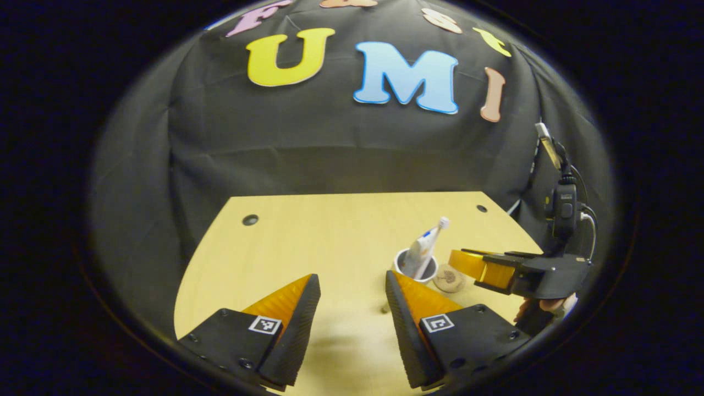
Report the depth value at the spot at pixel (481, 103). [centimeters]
48.5 cm
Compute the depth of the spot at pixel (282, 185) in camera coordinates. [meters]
0.695 m
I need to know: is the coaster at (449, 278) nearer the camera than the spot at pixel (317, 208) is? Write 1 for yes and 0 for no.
1
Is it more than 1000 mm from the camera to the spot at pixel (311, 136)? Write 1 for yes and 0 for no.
0
